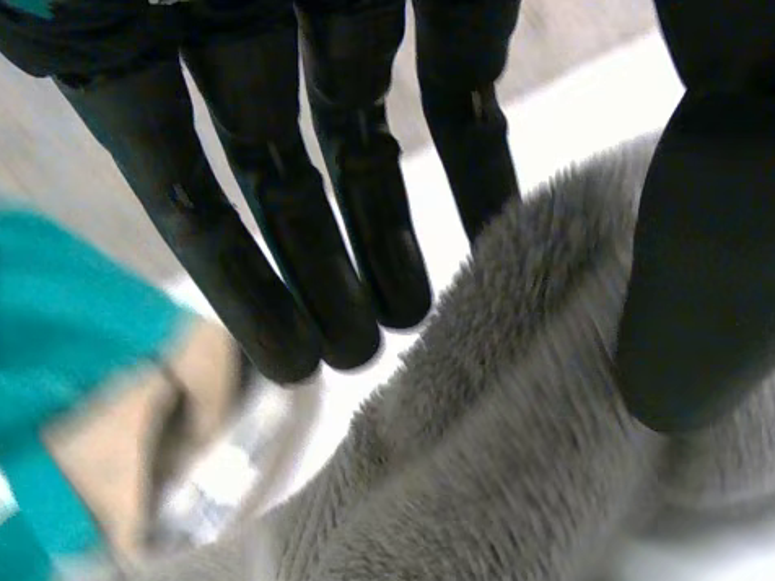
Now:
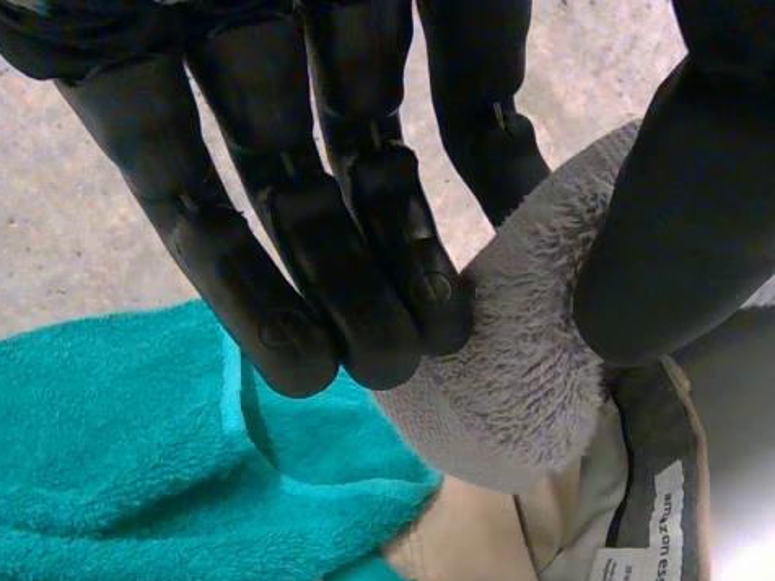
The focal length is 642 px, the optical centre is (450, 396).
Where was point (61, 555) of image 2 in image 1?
out of view
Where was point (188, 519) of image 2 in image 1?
out of view
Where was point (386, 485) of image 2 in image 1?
[54, 384]
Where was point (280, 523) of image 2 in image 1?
out of view
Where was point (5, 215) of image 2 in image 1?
out of view
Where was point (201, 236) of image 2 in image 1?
on the gripper
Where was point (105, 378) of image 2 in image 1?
out of view
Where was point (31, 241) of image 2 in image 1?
out of view
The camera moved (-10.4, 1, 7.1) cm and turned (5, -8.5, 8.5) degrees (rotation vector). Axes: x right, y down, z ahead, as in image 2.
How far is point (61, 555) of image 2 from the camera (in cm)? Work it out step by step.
Match in image 1: out of view, so can't triangulate
Estimated depth ≈ 21.1 cm
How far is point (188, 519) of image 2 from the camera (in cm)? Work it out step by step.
Match in image 1: out of view, so can't triangulate
Estimated depth ≈ 23.5 cm
